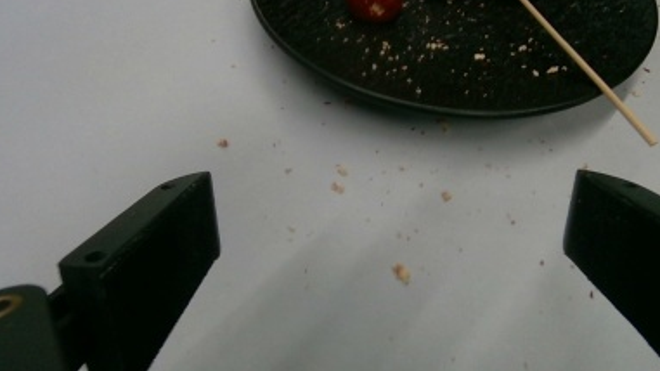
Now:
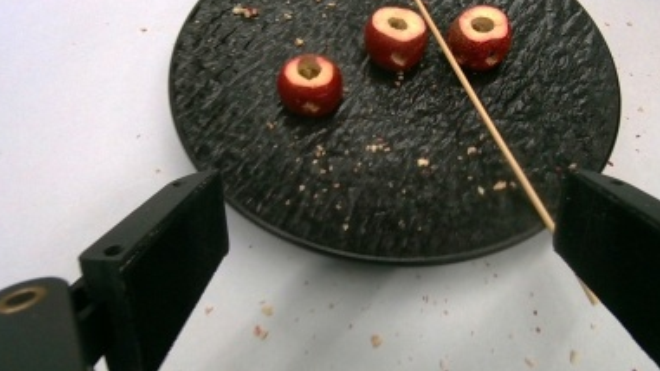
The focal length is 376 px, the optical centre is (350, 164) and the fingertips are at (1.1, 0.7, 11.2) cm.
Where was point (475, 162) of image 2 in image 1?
[527, 56]
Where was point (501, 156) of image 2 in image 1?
[551, 51]
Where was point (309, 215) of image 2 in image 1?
[383, 84]
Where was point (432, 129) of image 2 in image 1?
[484, 35]
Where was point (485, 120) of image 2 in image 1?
[539, 21]
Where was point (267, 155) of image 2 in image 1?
[339, 45]
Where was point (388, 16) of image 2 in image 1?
out of view
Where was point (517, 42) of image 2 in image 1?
out of view
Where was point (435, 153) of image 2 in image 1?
[489, 51]
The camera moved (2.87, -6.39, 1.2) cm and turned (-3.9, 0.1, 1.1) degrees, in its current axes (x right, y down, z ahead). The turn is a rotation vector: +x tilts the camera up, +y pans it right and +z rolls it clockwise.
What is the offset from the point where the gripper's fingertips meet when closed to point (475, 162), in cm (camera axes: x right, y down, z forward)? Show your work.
Same point in image 1: (527, 56)
Lens distortion: small
Without the rotation = (527, 56) rotated by (3.9, -0.1, -1.1) degrees = (528, 24)
Shift in y = 24 - 162 = -138 px
Pixels from centre = 24 - 164 = -140 px
Depth = (focal length · move down - pixels from centre · move ahead) / shift = (376 · (-6.39) - (-140) · 1.2) / (-138) = (-2402.64 - (-168)) / (-138) = -2234.64 / (-138) = 16.2 cm
Right of the camera = (x - centre x) · depth / focal length = (475 - 350) · 16.2 / 376 = 5.4 cm
Down from the camera = (y - centre y) · depth / focal length = (162 - 164) · 16.2 / 376 = -0.1 cm
Offset = (right, down, depth) - fingertips = (5.4, -0.1, 16.2) - (1.1, 0.7, 11.2) = (4.3, -0.8, 5.0) cm
Would closing now pinch that exact spot? no
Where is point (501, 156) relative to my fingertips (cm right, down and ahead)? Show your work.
Same point in image 1: (551, 51)
Lens distortion: small
Without the rotation = (551, 51) rotated by (3.9, -0.1, -1.1) degrees = (552, 19)
Shift in y = 19 - 156 = -137 px
Pixels from centre = 19 - 164 = -145 px
Depth = (focal length · move down - pixels from centre · move ahead) / shift = (376 · (-6.39) - (-145) · 1.2) / (-137) = (-2402.64 - (-174)) / (-137) = -2228.64 / (-137) = 16.3 cm
Right of the camera = (x - centre x) · depth / focal length = (501 - 350) · 16.3 / 376 = 6.5 cm
Down from the camera = (y - centre y) · depth / focal length = (156 - 164) · 16.3 / 376 = -0.3 cm
Offset = (right, down, depth) - fingertips = (6.5, -0.3, 16.3) - (1.1, 0.7, 11.2) = (5.4, -1.0, 5.1) cm
Would closing now pinch that exact spot? no
